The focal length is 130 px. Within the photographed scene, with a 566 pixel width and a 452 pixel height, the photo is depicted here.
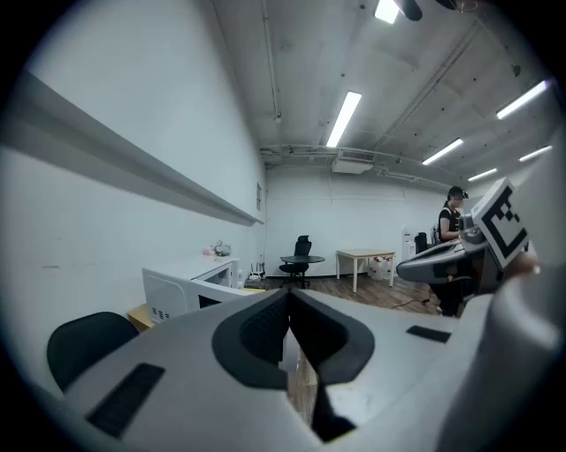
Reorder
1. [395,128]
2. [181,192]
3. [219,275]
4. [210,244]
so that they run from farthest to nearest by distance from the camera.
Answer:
1. [395,128]
2. [210,244]
3. [181,192]
4. [219,275]

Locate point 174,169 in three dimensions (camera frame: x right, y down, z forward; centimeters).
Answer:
(-62.4, -30.6, 58.5)

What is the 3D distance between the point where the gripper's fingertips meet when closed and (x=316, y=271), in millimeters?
3389

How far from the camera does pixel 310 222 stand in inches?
133.31

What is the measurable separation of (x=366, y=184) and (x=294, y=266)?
10.155 feet

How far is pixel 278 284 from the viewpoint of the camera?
2.837 meters

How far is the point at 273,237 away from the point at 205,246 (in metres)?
2.268

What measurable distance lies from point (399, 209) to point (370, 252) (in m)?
2.073

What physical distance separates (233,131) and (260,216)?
182.8 cm

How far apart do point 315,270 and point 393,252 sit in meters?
1.871

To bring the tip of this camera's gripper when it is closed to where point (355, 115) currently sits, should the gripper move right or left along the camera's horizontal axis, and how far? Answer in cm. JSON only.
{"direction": "right", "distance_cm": 122.6}

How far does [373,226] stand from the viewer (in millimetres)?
3341

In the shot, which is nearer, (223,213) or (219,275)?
(219,275)

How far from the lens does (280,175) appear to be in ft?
11.698

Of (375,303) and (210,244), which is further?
(375,303)

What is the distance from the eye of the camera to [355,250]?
3075mm

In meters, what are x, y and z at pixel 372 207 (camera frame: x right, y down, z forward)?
(2.454, -0.475, 3.410)

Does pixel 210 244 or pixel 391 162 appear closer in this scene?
pixel 210 244

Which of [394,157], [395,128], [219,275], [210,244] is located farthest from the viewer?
[394,157]

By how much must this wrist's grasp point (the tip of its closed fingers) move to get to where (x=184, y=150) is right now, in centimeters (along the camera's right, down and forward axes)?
(-63.2, -50.7, 52.6)

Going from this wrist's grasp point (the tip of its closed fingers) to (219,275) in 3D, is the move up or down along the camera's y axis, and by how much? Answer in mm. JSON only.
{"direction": "down", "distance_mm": 226}

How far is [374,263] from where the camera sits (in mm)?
2999

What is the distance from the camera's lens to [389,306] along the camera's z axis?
5.066ft

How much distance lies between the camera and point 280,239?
333.3 cm

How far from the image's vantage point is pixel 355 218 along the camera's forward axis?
3380 mm

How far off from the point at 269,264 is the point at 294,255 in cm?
66.0

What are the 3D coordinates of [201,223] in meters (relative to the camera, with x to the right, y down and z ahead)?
(-0.761, -0.006, 1.071)
